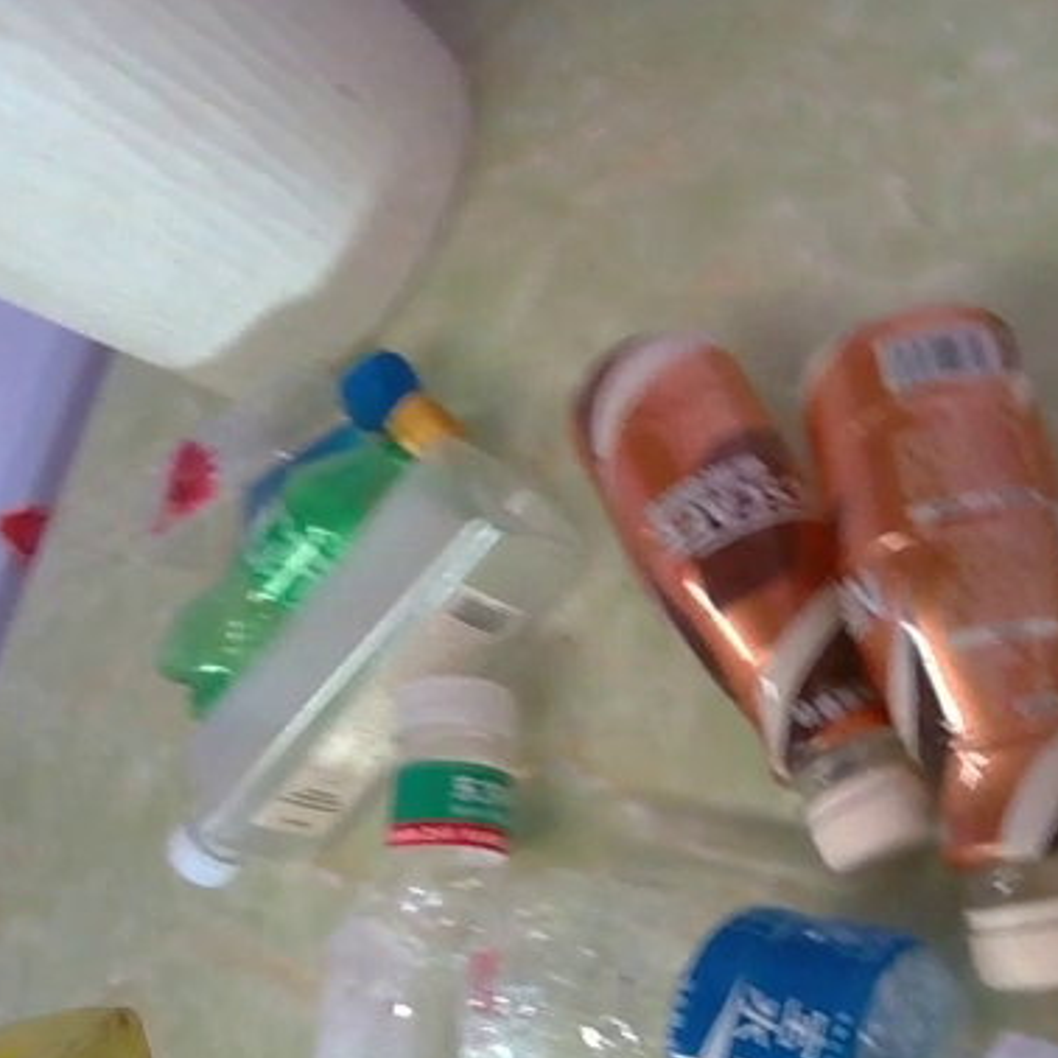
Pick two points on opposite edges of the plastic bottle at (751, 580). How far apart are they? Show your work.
True size ≈ 16.5 cm
Edges: (622, 344), (901, 852)
Size in the image = √((901 - 622)² + (852 - 344)²) = 580 px
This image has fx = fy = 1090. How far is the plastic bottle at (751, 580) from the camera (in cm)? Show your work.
Depth = focal length × true size / size in the image = 1090 × 16.5 / 580 = 31.0 cm
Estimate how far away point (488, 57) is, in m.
0.544
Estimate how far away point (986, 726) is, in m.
0.249
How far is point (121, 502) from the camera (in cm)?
65.3
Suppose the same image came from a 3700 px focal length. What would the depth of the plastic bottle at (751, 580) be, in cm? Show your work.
Depth = focal length × true size / size in the image = 3700 × 16.5 / 580 = 105.3 cm
